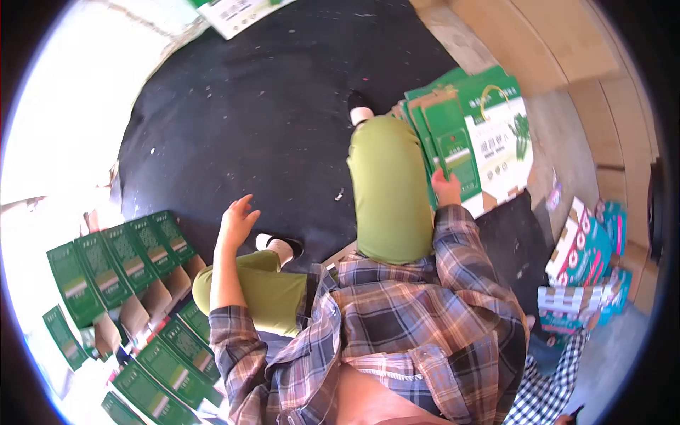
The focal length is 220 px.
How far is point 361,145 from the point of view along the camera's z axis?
326 millimetres

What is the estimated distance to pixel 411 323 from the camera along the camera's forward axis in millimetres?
209

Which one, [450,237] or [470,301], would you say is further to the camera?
[450,237]

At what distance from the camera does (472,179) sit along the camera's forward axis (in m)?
0.622

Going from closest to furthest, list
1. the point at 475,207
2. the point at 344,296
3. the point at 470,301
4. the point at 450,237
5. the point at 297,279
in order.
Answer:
the point at 470,301 < the point at 344,296 < the point at 450,237 < the point at 297,279 < the point at 475,207

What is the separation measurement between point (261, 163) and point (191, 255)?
529 mm

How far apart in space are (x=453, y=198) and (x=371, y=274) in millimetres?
293

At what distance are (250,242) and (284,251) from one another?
0.157 meters

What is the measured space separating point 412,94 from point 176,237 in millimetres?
1054

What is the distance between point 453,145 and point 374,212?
0.418 m

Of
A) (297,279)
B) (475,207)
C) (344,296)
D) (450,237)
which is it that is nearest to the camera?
(344,296)

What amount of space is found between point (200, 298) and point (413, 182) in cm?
47.7

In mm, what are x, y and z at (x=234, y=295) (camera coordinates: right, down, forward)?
(-185, 156, 352)

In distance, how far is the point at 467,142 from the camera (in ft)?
1.888

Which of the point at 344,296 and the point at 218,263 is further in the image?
the point at 218,263

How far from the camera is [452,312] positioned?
0.195 metres

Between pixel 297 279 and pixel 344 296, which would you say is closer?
pixel 344 296

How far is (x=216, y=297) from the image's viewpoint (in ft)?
1.134

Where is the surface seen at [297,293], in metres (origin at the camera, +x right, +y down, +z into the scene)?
(-0.082, 0.186, 0.468)

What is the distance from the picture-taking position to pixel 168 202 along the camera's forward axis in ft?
2.637

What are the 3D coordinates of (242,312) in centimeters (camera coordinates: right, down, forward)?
(-17.2, 19.0, 35.0)

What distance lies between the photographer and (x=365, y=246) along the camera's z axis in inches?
17.31

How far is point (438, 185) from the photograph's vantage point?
55.5 cm
